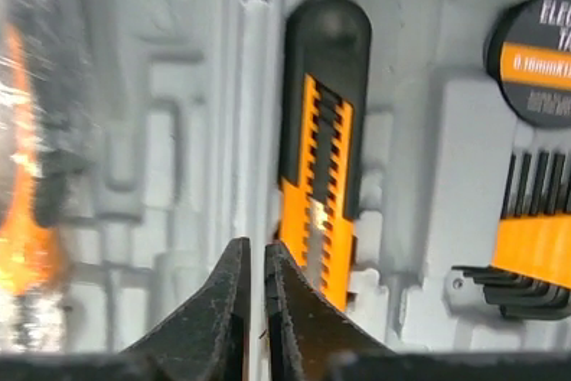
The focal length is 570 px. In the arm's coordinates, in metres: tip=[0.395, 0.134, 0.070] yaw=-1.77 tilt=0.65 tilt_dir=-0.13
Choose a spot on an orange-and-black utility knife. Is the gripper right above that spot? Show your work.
Orange-and-black utility knife: at (329, 32)
Where the gripper would land: (262, 216)
Error right in the picture ≈ 0.020 m
Error up in the picture ≈ 0.056 m
Picture right, in the arm's axes = (cos(yaw), sin(yaw)) = (cos(-1.77), sin(-1.77)) = (-0.198, -0.980)
Picture up, in the arm's axes = (-sin(yaw), cos(yaw)) = (0.980, -0.198)
Move = error right · picture right + error up · picture up = 0.020 · (-0.198, -0.980) + 0.056 · (0.980, -0.198) = (0.051, -0.031) m
New position = tip + move = (0.395, 0.134) + (0.051, -0.031) = (0.446, 0.103) m
Length of the move = √(0.051² + (-0.031)²) = 0.060 m
Lined up (within 0.02 m)? 0.060 ≥ 0.02, so no
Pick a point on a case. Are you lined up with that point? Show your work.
Case: at (178, 181)
Where the gripper would land: (262, 216)
Error right in the picture ≈ -0.028 m
Error up in the picture ≈ 0.010 m
Picture right, in the arm's axes = (cos(yaw), sin(yaw)) = (cos(-1.77), sin(-1.77)) = (-0.198, -0.980)
Picture up, in the arm's axes = (-sin(yaw), cos(yaw)) = (0.980, -0.198)
Move = error right · picture right + error up · picture up = -0.028 · (-0.198, -0.980) + 0.010 · (0.980, -0.198) = (0.015, 0.025) m
New position = tip + move = (0.395, 0.134) + (0.015, 0.025) = (0.410, 0.159) m
Length of the move = √(0.015² + 0.025²) = 0.029 m
Lined up (within 0.02 m)? 0.029 ≥ 0.02, so no
